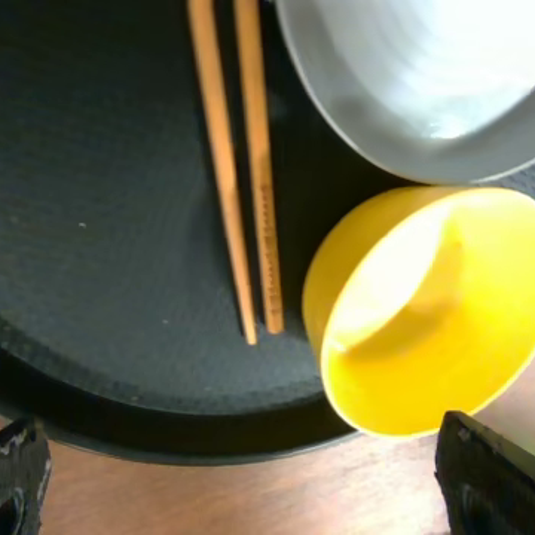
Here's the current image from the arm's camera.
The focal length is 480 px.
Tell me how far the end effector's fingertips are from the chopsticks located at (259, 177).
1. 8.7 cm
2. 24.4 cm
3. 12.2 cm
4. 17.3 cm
3

